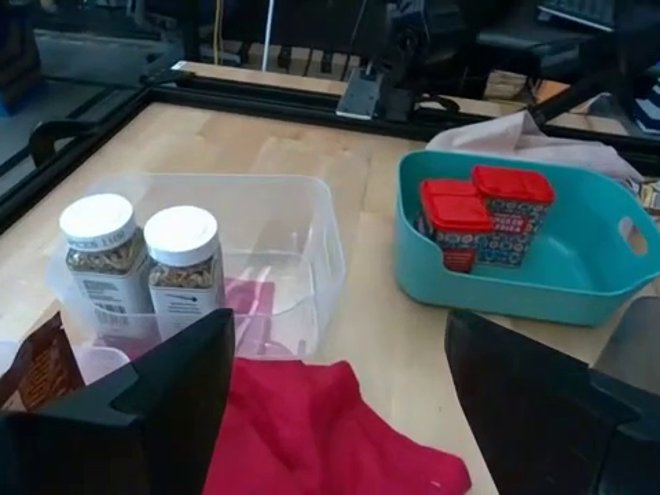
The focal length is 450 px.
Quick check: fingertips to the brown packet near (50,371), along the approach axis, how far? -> 8.3 centimeters.
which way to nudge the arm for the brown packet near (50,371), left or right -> Left.
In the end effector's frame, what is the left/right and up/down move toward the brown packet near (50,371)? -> Left by 12.4 centimeters / down by 7.1 centimeters.
